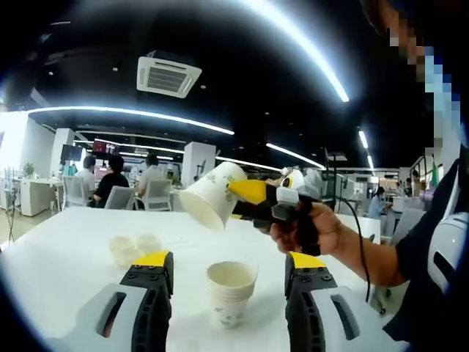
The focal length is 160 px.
1. If you pull the ceiling air-conditioning cassette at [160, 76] toward the centre of the photo, on which side of it are you, left or right? Format: JSON
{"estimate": "right"}
2. If the two vertical halves of the frame changed places, would the ceiling air-conditioning cassette be found to the left of the centre line? Format: JSON
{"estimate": "no"}
3. Which of the paper cup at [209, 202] or the ceiling air-conditioning cassette leaves more empty space between itself and the top of the image? Format: JSON
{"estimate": "the paper cup"}
